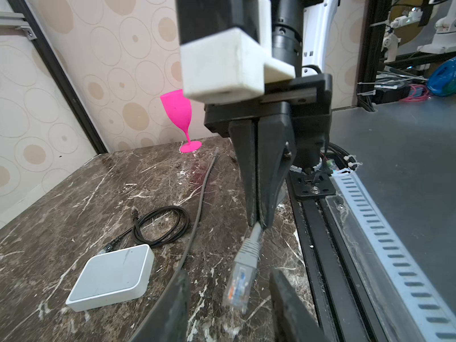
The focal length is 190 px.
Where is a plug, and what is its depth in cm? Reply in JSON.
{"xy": [238, 285], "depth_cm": 10.2}
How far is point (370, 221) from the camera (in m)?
0.287
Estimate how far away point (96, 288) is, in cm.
26.6
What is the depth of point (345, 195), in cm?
33.8
